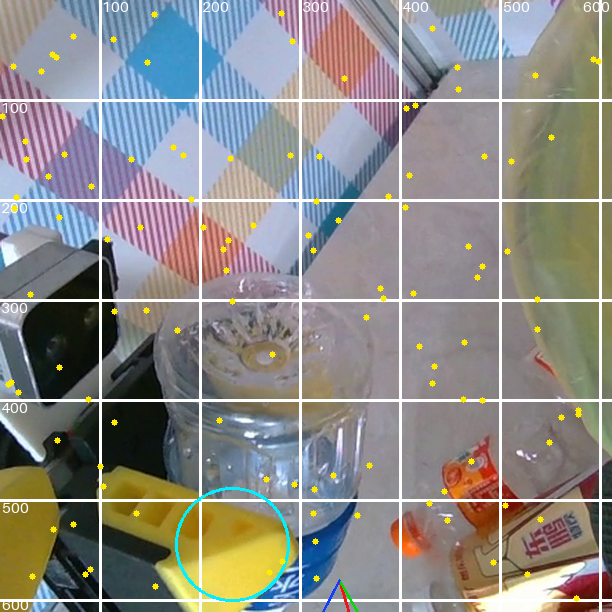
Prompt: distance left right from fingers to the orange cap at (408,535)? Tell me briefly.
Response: Something like 70 mm right.

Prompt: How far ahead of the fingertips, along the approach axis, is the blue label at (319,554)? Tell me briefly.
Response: Close to 59 mm.

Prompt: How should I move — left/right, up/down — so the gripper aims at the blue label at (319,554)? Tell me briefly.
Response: About 0 mm left and 92 mm down.

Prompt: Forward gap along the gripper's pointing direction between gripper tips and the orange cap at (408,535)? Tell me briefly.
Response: 226 mm from the fingertips.

